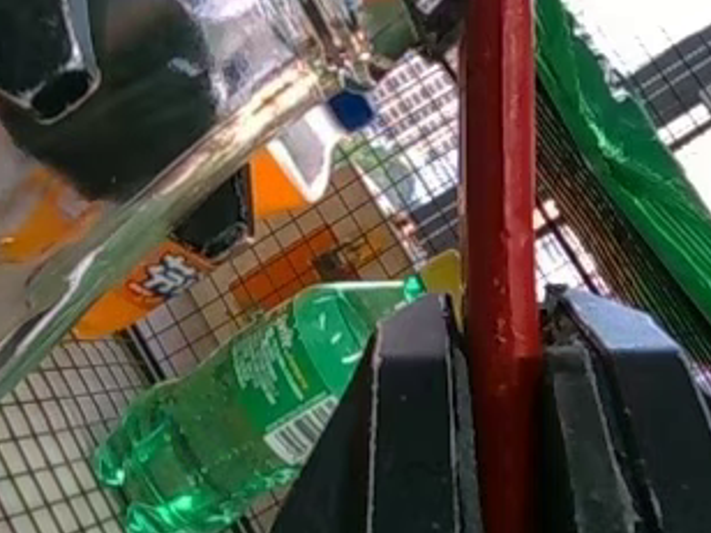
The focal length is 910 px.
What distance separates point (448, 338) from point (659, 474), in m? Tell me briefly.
The distance from point (448, 338) to point (659, 474) is 0.024 m.
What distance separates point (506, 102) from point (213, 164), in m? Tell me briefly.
The distance from point (506, 102) to point (213, 164) is 0.033 m.
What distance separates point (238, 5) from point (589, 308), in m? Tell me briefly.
The distance from point (238, 5) to point (589, 308) is 0.046 m.
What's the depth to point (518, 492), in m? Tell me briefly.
In this image, the depth of point (518, 492) is roughly 0.075 m.
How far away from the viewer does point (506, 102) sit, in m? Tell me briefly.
The estimated depth of point (506, 102) from the camera is 0.085 m.
